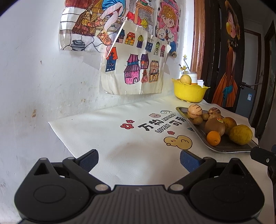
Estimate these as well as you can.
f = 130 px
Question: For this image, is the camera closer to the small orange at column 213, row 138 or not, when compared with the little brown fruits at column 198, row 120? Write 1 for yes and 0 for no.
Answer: 1

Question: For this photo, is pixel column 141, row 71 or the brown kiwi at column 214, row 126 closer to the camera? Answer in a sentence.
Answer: Weighing pixel column 141, row 71 against the brown kiwi at column 214, row 126 for camera distance, the nearer is the brown kiwi at column 214, row 126.

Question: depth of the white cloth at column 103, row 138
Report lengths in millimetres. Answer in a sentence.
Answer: The white cloth at column 103, row 138 lies at roughly 245 mm from the camera.

